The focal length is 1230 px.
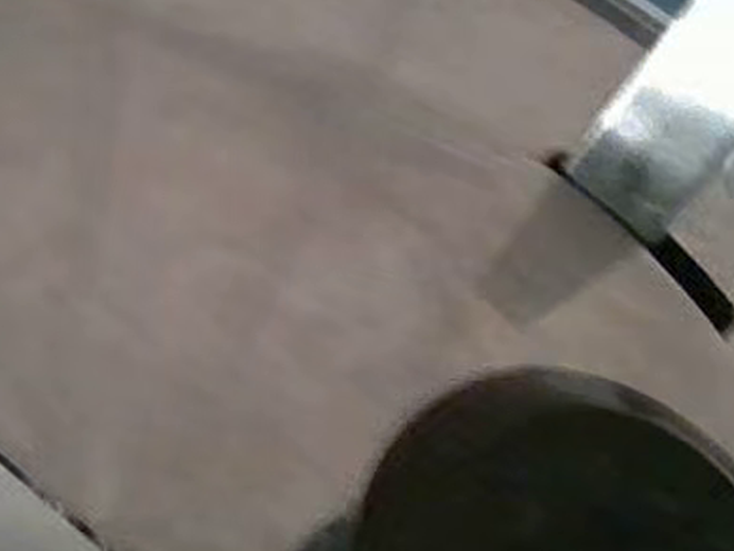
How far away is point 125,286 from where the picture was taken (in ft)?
0.449

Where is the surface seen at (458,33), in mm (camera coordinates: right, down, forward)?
(12, -34, 175)

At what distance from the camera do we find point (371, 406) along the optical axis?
5.47 inches

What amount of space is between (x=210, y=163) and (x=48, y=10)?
0.031m

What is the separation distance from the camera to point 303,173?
0.503 feet

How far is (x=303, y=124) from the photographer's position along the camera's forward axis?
15.7 centimetres

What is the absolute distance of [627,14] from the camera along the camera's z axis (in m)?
0.189

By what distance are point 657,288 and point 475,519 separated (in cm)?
6.1

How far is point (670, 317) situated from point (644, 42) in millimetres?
47

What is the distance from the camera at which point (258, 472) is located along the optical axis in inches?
5.13

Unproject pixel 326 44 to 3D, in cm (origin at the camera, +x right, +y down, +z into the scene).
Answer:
(-0.6, -3.1, 16.6)

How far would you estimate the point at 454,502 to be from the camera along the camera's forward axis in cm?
11.1

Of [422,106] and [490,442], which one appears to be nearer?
[490,442]

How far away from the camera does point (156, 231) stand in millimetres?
142
